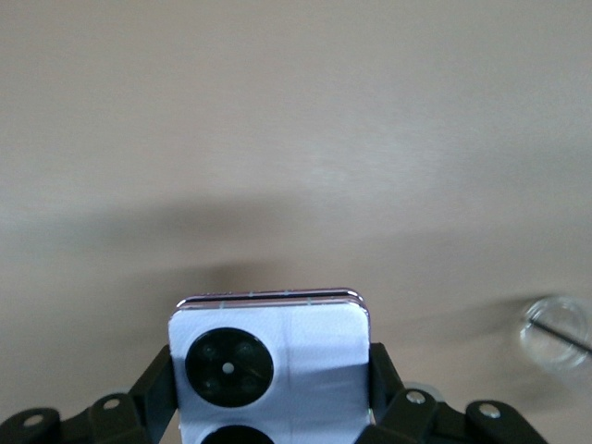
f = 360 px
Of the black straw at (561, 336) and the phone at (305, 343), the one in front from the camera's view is the phone.
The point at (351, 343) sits 12.7 centimeters from the camera.
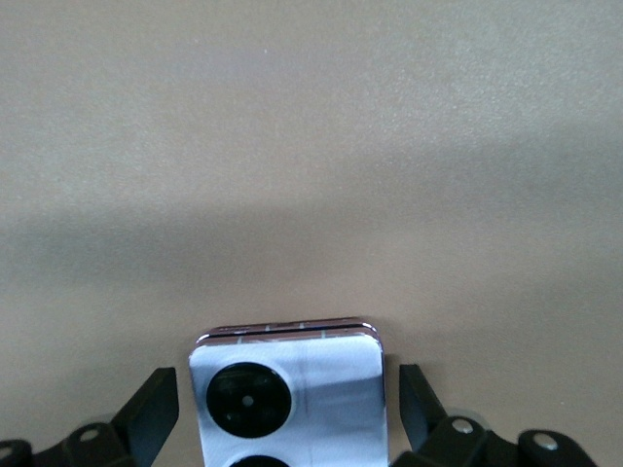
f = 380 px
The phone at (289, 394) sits 13.9 centimeters from the camera.
